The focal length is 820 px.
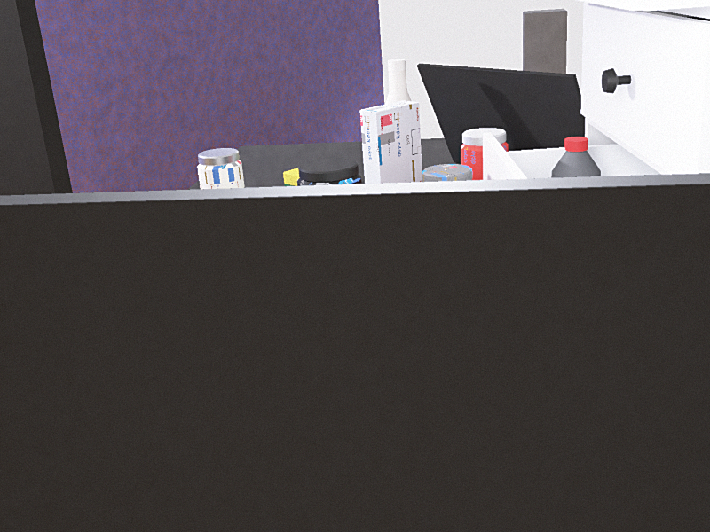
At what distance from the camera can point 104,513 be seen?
518 millimetres

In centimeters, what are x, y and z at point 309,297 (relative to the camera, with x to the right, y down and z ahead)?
(-2.5, 1.7, 44.4)

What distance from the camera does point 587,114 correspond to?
109.4cm

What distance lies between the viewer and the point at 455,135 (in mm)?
1566

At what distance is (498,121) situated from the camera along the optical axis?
144.5 centimetres

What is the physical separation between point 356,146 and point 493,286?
1.470 m

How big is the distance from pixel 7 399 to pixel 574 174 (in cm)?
77.5

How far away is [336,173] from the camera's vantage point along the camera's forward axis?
1.079 metres

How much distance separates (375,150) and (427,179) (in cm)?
24.5

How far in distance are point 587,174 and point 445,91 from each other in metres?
0.502

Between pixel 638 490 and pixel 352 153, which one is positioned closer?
pixel 638 490

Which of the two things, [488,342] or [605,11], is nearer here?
[488,342]

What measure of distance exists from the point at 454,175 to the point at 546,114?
356 millimetres

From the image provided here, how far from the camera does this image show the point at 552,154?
1.134 meters

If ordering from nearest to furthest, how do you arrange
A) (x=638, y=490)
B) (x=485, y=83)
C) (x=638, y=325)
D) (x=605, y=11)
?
(x=638, y=325)
(x=638, y=490)
(x=605, y=11)
(x=485, y=83)

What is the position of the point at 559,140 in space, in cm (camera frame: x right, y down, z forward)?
(33.9, -20.8, 136.1)

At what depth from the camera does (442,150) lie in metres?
1.771

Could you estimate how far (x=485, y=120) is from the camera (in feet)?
4.824

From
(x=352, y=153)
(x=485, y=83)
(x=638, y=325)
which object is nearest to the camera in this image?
(x=638, y=325)

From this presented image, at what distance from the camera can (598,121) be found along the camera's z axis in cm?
104.2

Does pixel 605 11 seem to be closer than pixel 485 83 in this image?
Yes

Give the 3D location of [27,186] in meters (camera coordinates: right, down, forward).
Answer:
(-0.853, -0.207, 2.136)

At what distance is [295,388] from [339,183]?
64.4 centimetres
